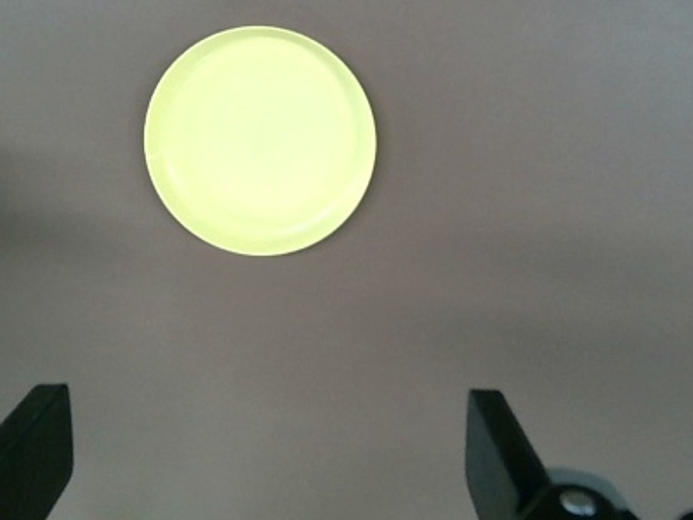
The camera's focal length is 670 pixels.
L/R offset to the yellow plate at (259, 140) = left: 4 centimetres
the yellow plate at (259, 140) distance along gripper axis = 39 centimetres
